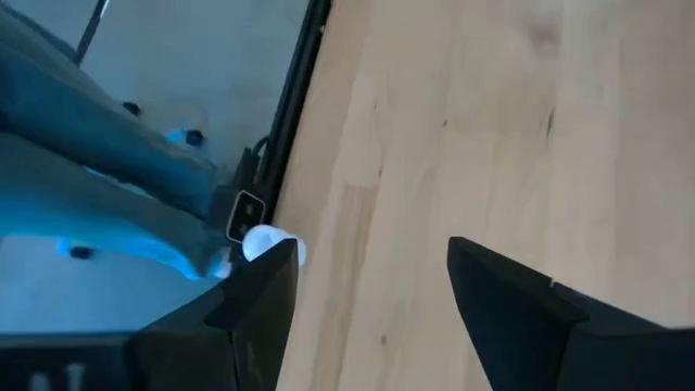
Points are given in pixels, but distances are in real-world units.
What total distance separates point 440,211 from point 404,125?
9.0cm

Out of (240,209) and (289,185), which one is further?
(289,185)

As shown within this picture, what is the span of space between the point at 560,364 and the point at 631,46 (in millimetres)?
357

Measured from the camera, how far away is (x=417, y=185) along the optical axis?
31.6 cm

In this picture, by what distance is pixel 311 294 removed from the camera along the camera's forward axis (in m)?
0.313

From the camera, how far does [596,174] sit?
11.06 inches

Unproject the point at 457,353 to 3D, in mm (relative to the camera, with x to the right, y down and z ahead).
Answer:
(86, 125, 269)

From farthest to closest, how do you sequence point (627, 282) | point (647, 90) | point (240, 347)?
point (647, 90) → point (627, 282) → point (240, 347)

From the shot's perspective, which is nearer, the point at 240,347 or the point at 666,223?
the point at 240,347

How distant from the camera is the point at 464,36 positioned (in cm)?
34.9

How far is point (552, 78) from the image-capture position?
0.313 meters

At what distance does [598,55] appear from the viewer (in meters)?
0.308

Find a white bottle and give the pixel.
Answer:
[267,243]

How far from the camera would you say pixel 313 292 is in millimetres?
313

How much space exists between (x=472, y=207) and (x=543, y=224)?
5.5cm

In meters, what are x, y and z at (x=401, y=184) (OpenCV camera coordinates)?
(0.050, -0.006, 0.321)

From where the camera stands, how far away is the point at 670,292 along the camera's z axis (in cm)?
24.6

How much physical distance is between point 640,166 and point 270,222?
319 mm
